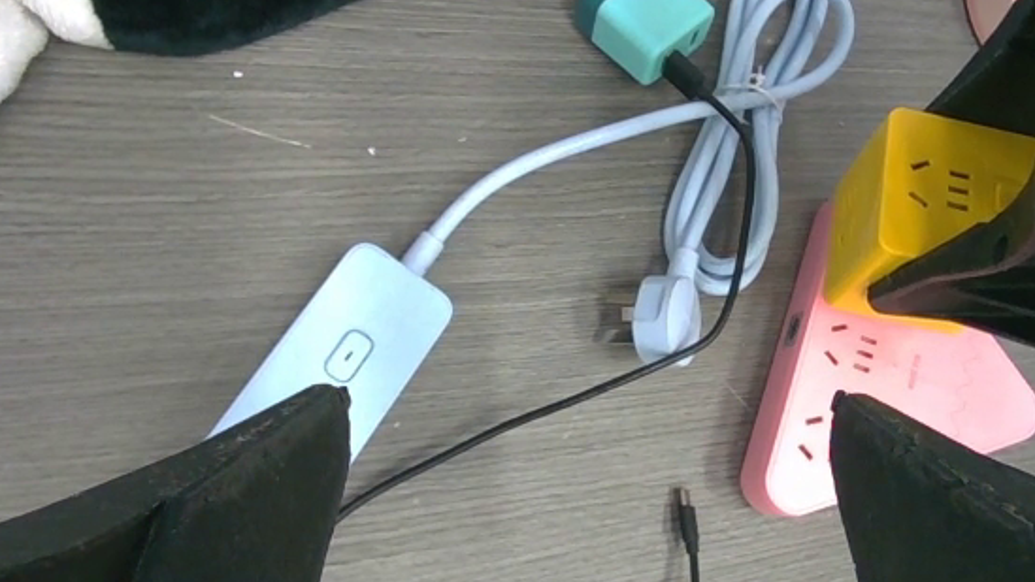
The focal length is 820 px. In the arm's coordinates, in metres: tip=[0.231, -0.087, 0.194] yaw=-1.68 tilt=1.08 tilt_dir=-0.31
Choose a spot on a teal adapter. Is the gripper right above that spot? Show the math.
Teal adapter: pixel (643, 12)
Spot straight below the gripper: (431, 428)
Error right in the image ≈ 0.072 m
Error up in the image ≈ 0.169 m
Image right, in the arm's axes = (cos(yaw), sin(yaw)) = (cos(-1.68), sin(-1.68)) = (-0.109, -0.994)
Image up, in the arm's axes = (-sin(yaw), cos(yaw)) = (0.994, -0.109)
Move = error right × image right + error up × image up = 0.072 × (-0.109, -0.994) + 0.169 × (0.994, -0.109) = (0.160, -0.090) m
Goal = tip + move = (0.231, -0.087) + (0.160, -0.090) = (0.391, -0.177) m
Length of the move = √(0.160² + (-0.090)²) = 0.184 m
Lined up (within 0.02 m)? 0.184 ≥ 0.02, so no
